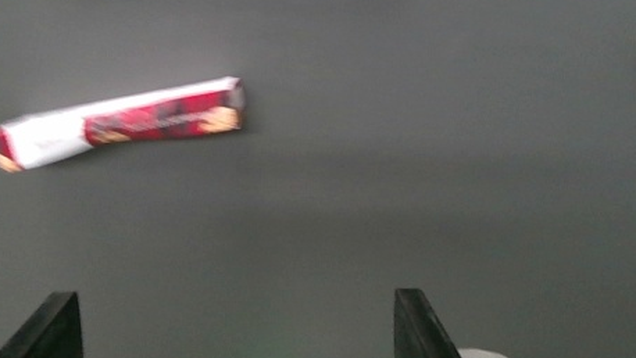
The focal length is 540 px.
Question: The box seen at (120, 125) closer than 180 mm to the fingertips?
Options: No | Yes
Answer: No

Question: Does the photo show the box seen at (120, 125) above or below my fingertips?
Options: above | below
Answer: above

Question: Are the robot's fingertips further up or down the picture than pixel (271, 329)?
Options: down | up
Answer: up

